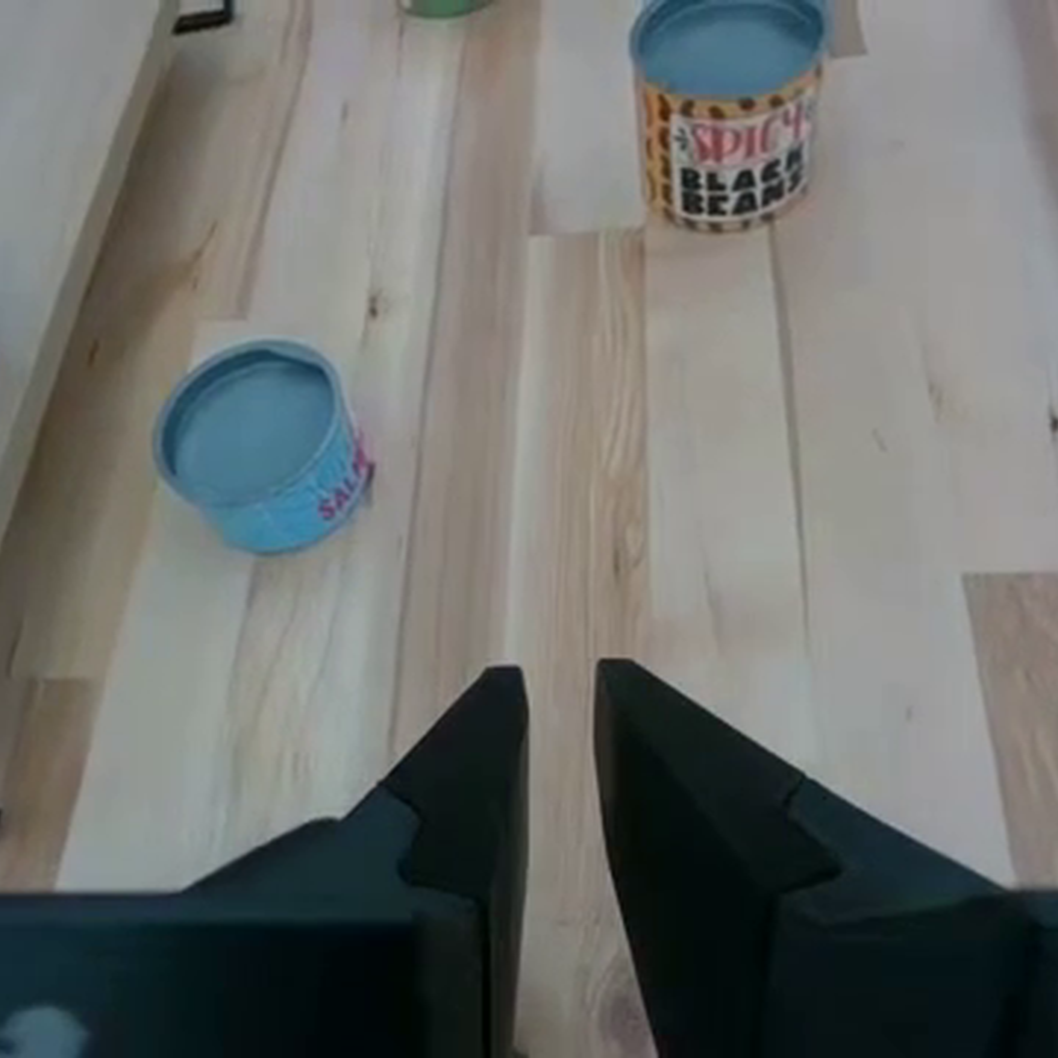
1. Hey, how wide's the salmon can near (263,445) in meters? Just the number.
0.063
2. I want to know how far the salmon can near (263,445) is from the camera. Use meters. Just the number.
0.314
